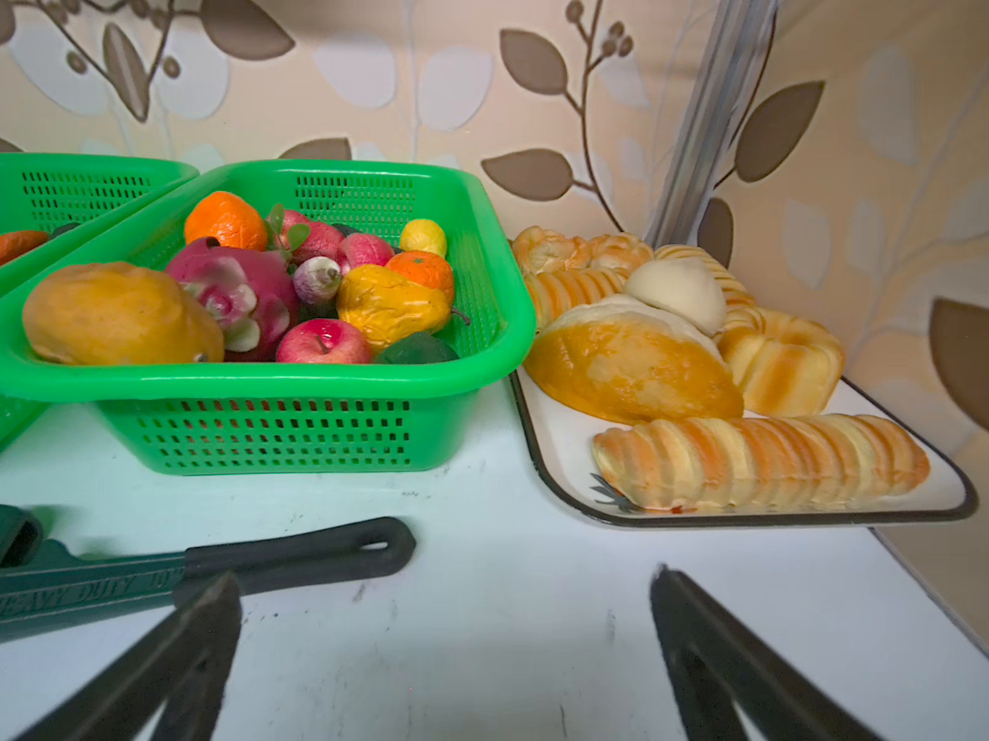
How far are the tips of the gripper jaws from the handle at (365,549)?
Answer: 129 millimeters
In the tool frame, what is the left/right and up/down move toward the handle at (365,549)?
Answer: left: 40 millimeters / down: 87 millimeters
